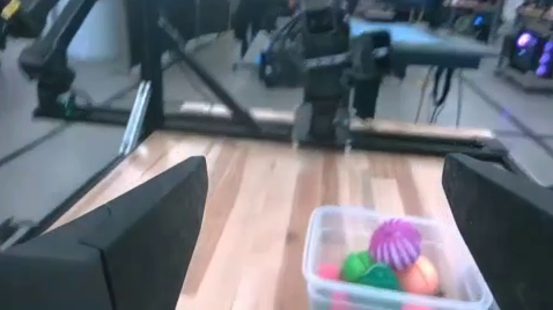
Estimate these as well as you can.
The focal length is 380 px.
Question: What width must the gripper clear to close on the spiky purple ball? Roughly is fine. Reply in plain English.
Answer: Width-wise, the spiky purple ball comes in at 56 mm.

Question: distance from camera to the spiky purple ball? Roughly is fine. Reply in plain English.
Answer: The distance between the lens and the spiky purple ball is 387 mm.

